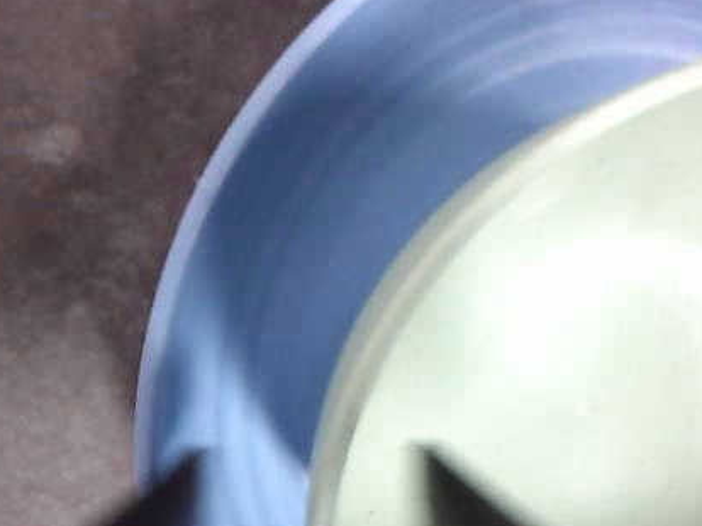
Comparing the plate seen at (270, 248) with the bowl seen at (607, 384), the fingertips are nearer to the plate.
